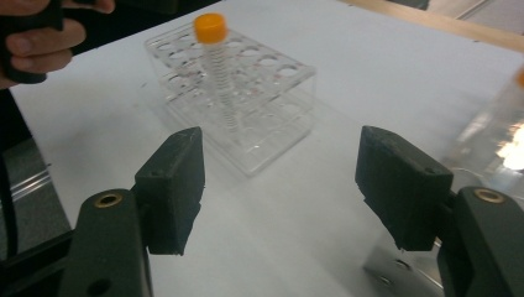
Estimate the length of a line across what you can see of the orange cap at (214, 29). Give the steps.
Physical size ~ 2.0 cm
Edges: (194, 29), (226, 29)
Size in pixels = 226 - 194 = 32 px
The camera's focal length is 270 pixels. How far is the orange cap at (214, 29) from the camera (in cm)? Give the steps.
Distance from the camera = focal length * physical size / size in pixels = 270 * 2.0 / 32 = 16.9 cm
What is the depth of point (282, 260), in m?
0.188
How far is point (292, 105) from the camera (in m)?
0.270
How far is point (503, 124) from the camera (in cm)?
16.0
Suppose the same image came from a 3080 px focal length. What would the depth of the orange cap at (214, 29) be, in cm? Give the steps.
Distance from the camera = focal length * physical size / size in pixels = 3080 * 2.0 / 32 = 192.5 cm
